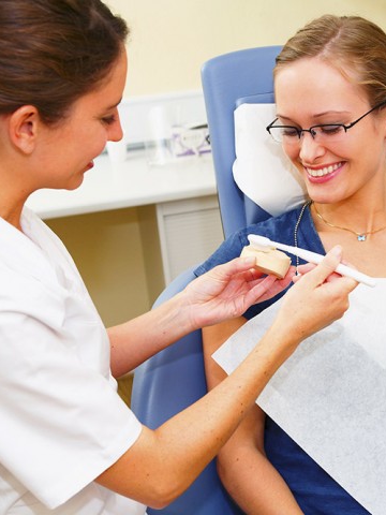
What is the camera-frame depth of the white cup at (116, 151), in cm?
270.0
